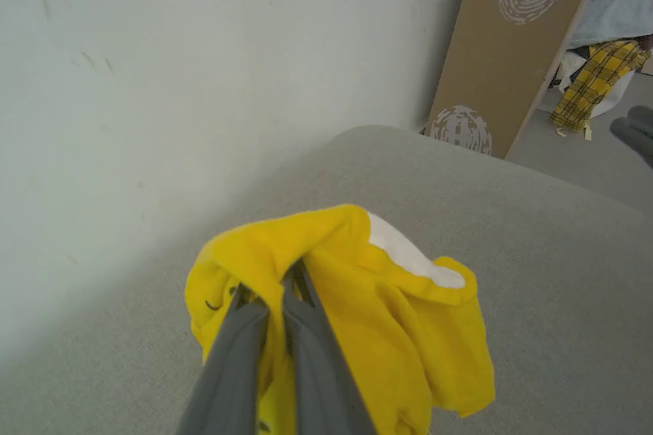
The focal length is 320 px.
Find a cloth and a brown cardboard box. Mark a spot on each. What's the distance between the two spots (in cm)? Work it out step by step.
Cloth: at (618, 56), depth: about 79.7 cm
Brown cardboard box: at (514, 22), depth: about 68.2 cm
Gap across the image: about 37.6 cm
Depth gap = 79.7 - 68.2 = 11.5 cm
Distance = sqrt(gap across the image^2 + depth gap^2) = sqrt(37.6^2 + 11.5^2) = 39.3 cm
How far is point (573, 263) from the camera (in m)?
0.345
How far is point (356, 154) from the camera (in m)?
0.518
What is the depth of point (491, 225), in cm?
38.7
